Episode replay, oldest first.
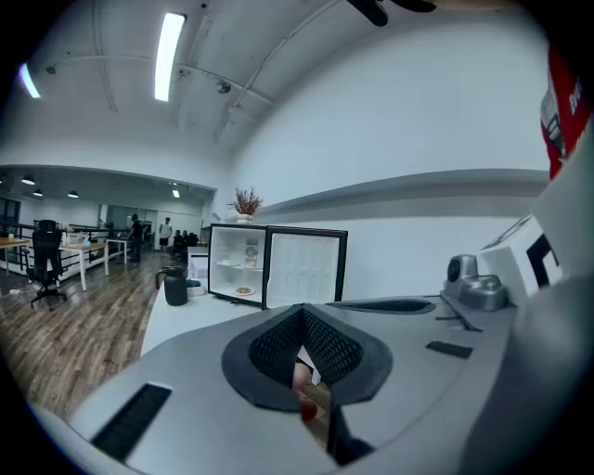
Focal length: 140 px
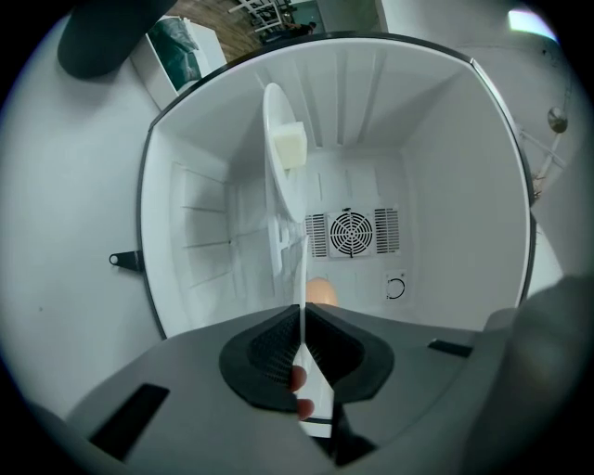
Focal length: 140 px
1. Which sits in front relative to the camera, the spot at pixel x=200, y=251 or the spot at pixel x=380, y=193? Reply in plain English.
The spot at pixel x=200, y=251 is closer.
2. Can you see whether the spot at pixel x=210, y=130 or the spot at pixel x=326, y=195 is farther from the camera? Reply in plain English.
The spot at pixel x=326, y=195.
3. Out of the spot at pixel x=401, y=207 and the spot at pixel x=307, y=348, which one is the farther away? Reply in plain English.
My answer is the spot at pixel x=401, y=207.
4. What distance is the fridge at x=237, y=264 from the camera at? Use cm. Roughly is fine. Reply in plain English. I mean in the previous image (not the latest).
Its depth is about 85 cm.
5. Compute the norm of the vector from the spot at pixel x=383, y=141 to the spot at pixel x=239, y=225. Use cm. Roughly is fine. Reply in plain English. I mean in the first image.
Estimated: 92 cm.
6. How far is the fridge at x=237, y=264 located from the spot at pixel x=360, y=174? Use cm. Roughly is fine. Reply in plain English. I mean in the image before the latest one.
Straight line: 90 cm.
